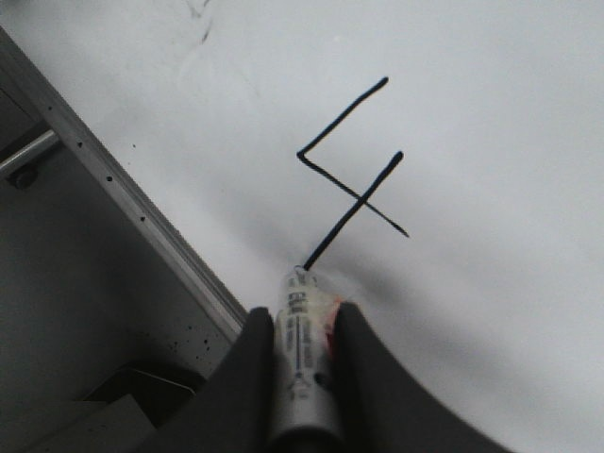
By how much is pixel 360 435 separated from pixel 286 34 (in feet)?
0.528

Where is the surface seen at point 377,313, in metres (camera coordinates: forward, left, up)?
(0.196, -0.031, -0.041)

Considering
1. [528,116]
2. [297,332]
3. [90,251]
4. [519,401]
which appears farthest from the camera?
[90,251]

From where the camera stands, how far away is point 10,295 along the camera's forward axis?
1.230 metres

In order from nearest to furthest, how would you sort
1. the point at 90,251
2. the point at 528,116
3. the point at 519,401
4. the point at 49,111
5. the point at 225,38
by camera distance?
the point at 528,116 < the point at 519,401 < the point at 225,38 < the point at 49,111 < the point at 90,251

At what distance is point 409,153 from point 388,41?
0.042m

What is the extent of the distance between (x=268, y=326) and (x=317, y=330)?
1.2 centimetres

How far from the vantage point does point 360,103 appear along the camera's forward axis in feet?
0.592

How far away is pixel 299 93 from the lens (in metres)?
0.194

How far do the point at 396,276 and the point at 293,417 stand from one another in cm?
11.2

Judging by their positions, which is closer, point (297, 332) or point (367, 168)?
point (297, 332)

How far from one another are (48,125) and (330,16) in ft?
0.653

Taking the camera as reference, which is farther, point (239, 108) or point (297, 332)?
point (239, 108)

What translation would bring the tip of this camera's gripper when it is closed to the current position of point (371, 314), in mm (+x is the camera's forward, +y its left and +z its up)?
(80, -27, -10)

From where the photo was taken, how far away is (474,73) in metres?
0.157

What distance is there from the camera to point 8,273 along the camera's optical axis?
4.089ft

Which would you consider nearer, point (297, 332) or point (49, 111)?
point (297, 332)

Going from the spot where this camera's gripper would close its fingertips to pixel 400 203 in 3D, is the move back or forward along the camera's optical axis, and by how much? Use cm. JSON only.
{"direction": "forward", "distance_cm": 6.3}

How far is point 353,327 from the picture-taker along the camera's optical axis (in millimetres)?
100

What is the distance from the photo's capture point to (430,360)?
0.187 meters

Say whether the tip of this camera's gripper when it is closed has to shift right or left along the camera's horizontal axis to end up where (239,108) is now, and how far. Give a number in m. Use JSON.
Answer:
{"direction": "left", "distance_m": 0.031}

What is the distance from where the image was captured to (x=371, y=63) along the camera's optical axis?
0.175 metres

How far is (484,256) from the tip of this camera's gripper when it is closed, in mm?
84

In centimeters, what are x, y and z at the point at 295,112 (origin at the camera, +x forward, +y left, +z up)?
(19.7, 0.4, 4.4)

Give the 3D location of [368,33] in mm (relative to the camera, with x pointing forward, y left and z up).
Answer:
(173, -23, 68)

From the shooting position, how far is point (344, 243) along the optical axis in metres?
0.197

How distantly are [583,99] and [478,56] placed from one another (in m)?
0.035
